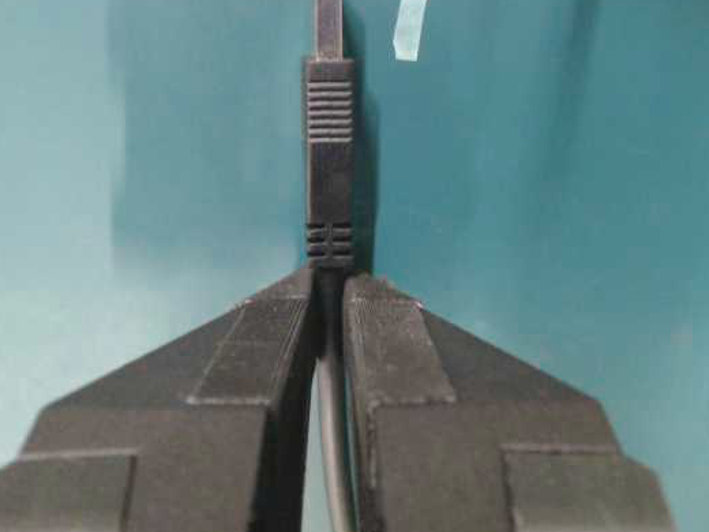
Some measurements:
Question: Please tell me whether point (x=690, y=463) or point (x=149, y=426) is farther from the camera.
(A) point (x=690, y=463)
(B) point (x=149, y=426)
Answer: (A) point (x=690, y=463)

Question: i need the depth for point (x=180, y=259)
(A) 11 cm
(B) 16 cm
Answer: (B) 16 cm

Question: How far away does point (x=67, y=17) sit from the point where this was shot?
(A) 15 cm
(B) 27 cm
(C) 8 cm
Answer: (A) 15 cm

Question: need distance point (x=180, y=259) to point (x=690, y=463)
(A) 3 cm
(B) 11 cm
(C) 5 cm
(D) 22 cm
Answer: (B) 11 cm

